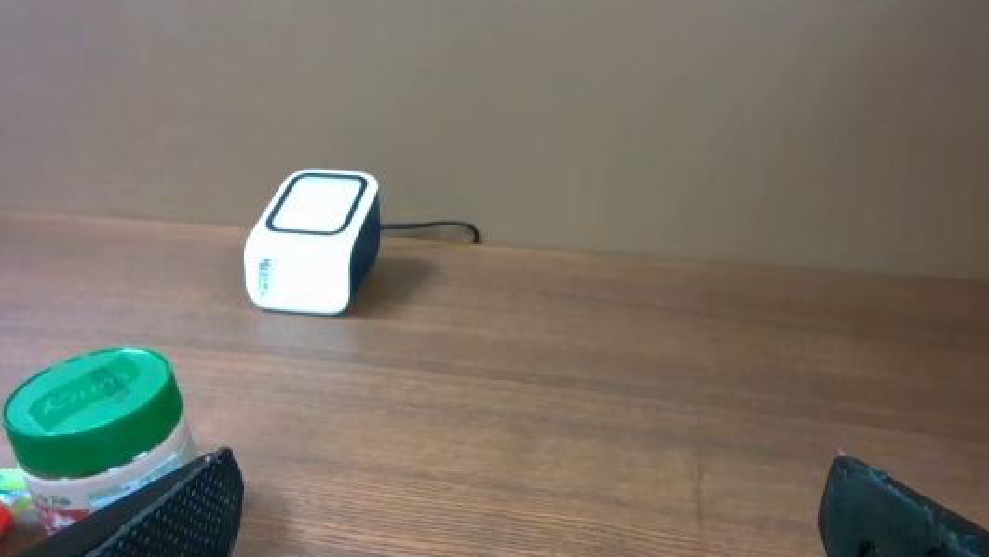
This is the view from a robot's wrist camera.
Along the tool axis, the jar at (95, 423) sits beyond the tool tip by 12.7 cm.
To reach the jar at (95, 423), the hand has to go left.
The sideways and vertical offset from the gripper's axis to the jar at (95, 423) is 18.3 cm left and 9.5 cm down.
